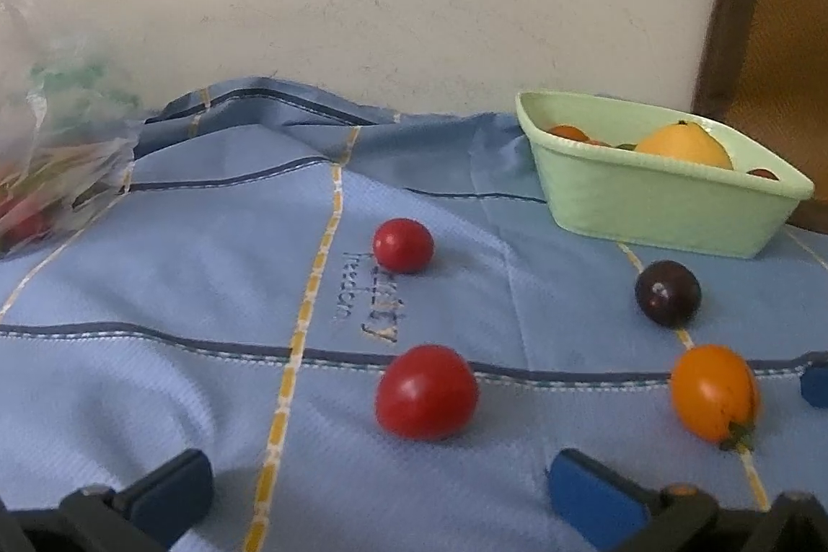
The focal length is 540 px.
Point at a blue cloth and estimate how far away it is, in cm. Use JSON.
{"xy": [151, 339], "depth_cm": 19.6}
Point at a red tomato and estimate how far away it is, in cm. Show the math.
Position in the image: (428, 391)
Endpoints: (376, 392), (477, 392)
Size in pixels = 477 − 376 = 101 px
Real size ≈ 3.0 cm
Distance from the camera = focal length × real size ÷ size in pixels = 540 × 3.0 ÷ 101 = 16.0 cm
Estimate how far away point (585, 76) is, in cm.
38.2
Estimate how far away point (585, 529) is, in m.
0.120
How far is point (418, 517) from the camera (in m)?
0.141
